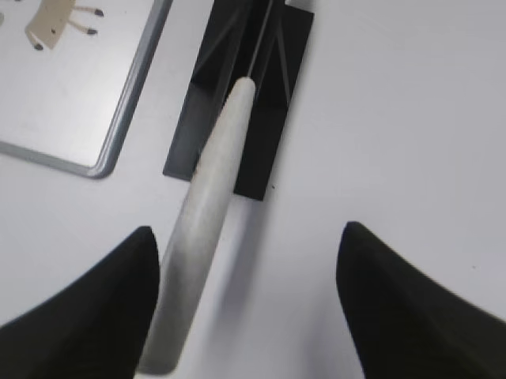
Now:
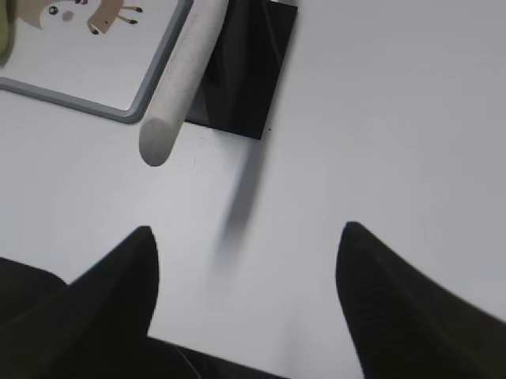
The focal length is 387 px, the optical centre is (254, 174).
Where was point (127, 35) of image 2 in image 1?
[84, 53]
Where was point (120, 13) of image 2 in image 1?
[72, 18]
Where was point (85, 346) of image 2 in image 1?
on the gripper
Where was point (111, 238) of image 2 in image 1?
hidden
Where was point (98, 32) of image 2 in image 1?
[42, 47]
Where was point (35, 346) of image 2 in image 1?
on the gripper
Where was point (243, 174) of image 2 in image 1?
[242, 244]
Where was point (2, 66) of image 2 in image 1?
out of view
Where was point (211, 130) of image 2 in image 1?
hidden
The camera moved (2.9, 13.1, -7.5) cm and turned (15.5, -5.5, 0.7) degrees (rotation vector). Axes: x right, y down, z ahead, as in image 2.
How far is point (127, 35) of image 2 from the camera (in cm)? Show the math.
Match in image 1: (84, 53)
Lens distortion: small
Without the rotation = (84, 53) rotated by (-15.5, 5.5, -0.7) degrees = (132, 165)
Shift in y = 165 - 35 = 130 px
Pixels from centre = 165 - 174 = -9 px
Depth = (focal length × move down - pixels from centre × move ahead) / shift = (387 × 13.1 - (-9) × (-7.5)) / 130 = (5069.7 - 67.5) / 130 = 5002.2 / 130 = 38.5 cm
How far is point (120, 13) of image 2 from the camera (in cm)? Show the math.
Match in image 1: (72, 18)
Lens distortion: small
Without the rotation = (72, 18) rotated by (-15.5, 5.5, -0.7) degrees = (125, 136)
Shift in y = 136 - 13 = 123 px
Pixels from centre = 136 - 174 = -38 px
Depth = (focal length × move down - pixels from centre × move ahead) / shift = (387 × 13.1 - (-38) × (-7.5)) / 123 = (5069.7 - 285) / 123 = 4784.7 / 123 = 38.9 cm
